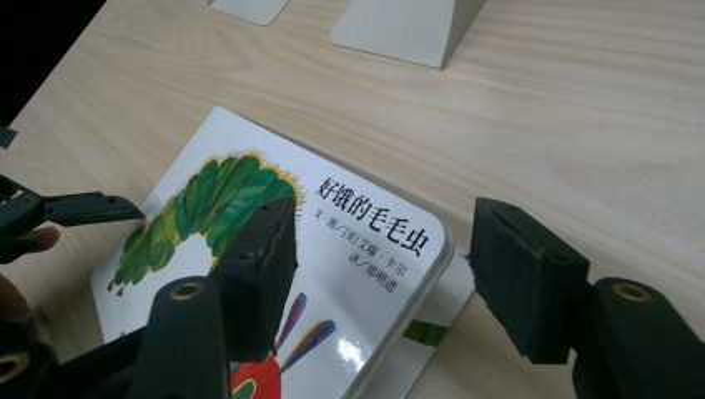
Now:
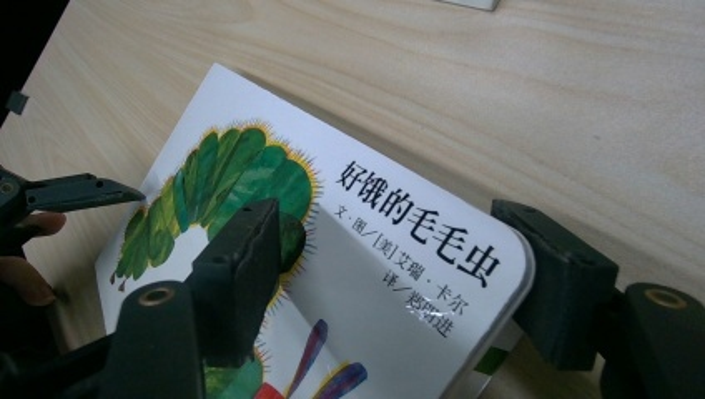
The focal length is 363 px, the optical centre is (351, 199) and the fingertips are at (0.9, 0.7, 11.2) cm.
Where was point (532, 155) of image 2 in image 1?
[473, 168]
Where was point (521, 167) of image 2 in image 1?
[465, 176]
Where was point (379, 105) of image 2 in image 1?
[359, 135]
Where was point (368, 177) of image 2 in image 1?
[340, 188]
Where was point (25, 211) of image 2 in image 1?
[41, 219]
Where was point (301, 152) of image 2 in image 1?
[289, 172]
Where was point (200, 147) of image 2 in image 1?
[201, 172]
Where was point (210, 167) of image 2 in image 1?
[210, 187]
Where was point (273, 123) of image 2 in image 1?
[266, 152]
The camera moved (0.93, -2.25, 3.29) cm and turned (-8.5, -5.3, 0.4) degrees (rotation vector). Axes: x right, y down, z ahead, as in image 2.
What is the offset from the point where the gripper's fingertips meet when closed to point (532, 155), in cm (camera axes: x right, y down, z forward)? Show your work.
Same point in image 1: (473, 168)
Lens distortion: small
Without the rotation = (473, 168) rotated by (8.5, 5.3, -0.4) degrees = (515, 109)
Shift in y = 109 - 155 = -46 px
Pixels from centre = 109 - 199 = -90 px
Depth = (focal length · move down - pixels from centre · move ahead) / shift = (363 · (-2.25) - (-90) · 3.29) / (-46) = (-816.75 - (-296.1)) / (-46) = -520.65 / (-46) = 11.3 cm
Right of the camera = (x - centre x) · depth / focal length = (532 - 351) · 11.3 / 363 = 5.6 cm
Down from the camera = (y - centre y) · depth / focal length = (155 - 199) · 11.3 / 363 = -1.4 cm
Offset = (right, down, depth) - fingertips = (5.6, -1.4, 11.3) - (0.9, 0.7, 11.2) = (4.7, -2.1, 0.1) cm
Between the fingers? no
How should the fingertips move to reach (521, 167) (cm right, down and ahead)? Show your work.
Same point in image 1: (465, 176)
Lens distortion: small
Without the rotation = (465, 176) rotated by (8.5, 5.3, -0.4) degrees = (506, 118)
Shift in y = 118 - 167 = -49 px
Pixels from centre = 118 - 199 = -81 px
Depth = (focal length · move down - pixels from centre · move ahead) / shift = (363 · (-2.25) - (-81) · 3.29) / (-49) = (-816.75 - (-266.49)) / (-49) = -550.26 / (-49) = 11.2 cm
Right of the camera = (x - centre x) · depth / focal length = (521 - 351) · 11.2 / 363 = 5.2 cm
Down from the camera = (y - centre y) · depth / focal length = (167 - 199) · 11.2 / 363 = -1.0 cm
Offset = (right, down, depth) - fingertips = (5.2, -1.0, 11.2) - (0.9, 0.7, 11.2) = (4.3, -1.7, 0.0) cm
Between the fingers? maybe
